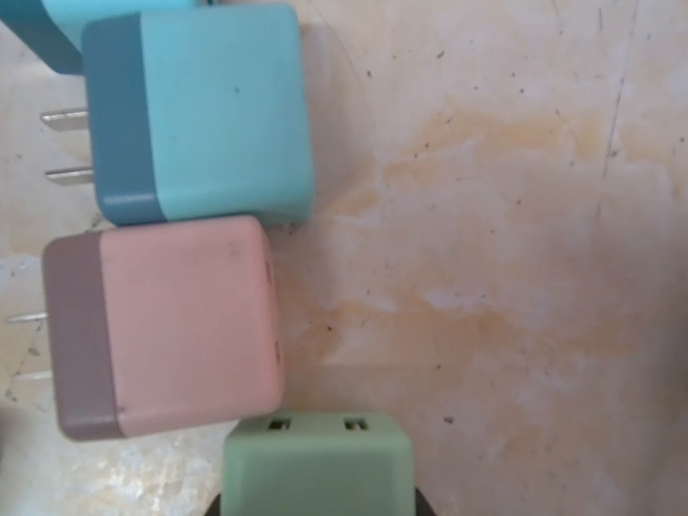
From the camera's viewpoint, should the green plug at (314, 499) be moved left or right to close the sideways gap to the pink plug at (170, 328)?
A: left
B: right

A

If a person described the pink plug at (170, 328) as being to the left of the green plug at (314, 499) here, did they get it right?
A: yes
B: no

A

